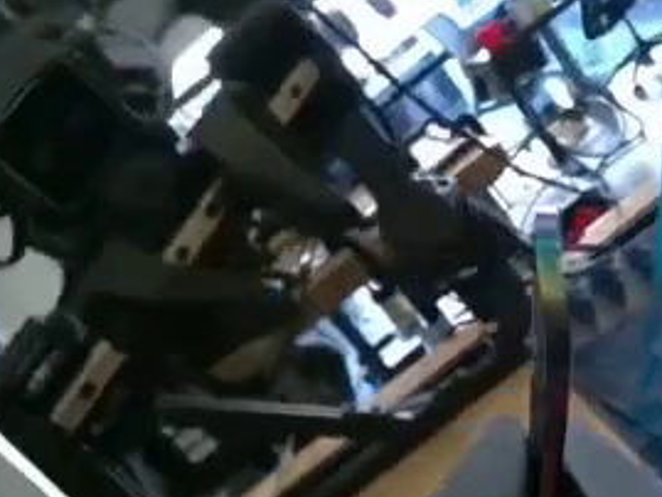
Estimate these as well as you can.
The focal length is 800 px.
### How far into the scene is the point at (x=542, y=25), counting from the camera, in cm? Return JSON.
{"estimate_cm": 390.2}

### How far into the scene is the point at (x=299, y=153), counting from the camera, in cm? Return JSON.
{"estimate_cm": 31.6}

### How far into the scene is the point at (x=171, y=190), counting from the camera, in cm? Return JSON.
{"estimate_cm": 31.7}

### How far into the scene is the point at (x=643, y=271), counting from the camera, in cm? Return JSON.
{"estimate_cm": 40.2}

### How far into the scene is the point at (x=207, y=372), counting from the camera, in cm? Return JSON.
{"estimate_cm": 30.7}

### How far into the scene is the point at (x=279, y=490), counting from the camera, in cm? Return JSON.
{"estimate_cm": 77.3}

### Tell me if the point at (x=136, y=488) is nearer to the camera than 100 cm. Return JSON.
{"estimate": true}

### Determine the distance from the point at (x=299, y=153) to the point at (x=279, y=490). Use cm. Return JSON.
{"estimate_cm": 53.2}

